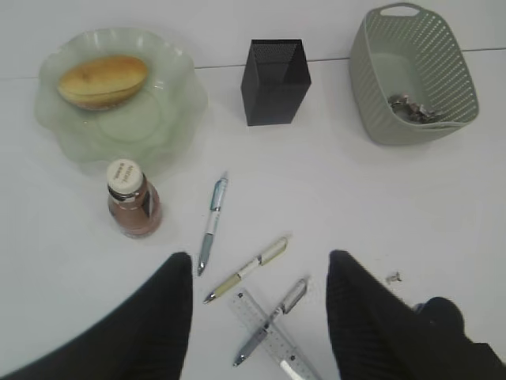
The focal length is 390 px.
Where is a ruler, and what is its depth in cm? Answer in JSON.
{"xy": [283, 352], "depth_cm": 48.8}
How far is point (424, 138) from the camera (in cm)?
59.0
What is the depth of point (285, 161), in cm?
58.4
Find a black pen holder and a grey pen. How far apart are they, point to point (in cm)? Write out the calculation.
Black pen holder: pixel (273, 73), depth ≈ 59.1 cm
Grey pen: pixel (220, 186), depth ≈ 54.4 cm
Offset across the image ≈ 18.7 cm
Depth offset = 59.1 − 54.4 = 4.7 cm
Straight-line distance = √(offset across the image² + depth offset²) = √(18.7² + 4.7²) = 19.3 cm
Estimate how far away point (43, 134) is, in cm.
53.7
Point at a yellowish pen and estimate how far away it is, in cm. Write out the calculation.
Location: (274, 249)
Opposite edges: (203, 301), (287, 241)
Apparent size = √((287 − 203)² + (301 − 241)²) = 103 px
Physical size ≈ 13.6 cm
Distance from the camera = focal length × physical size ÷ apparent size = 390 × 13.6 ÷ 103 = 51.5 cm
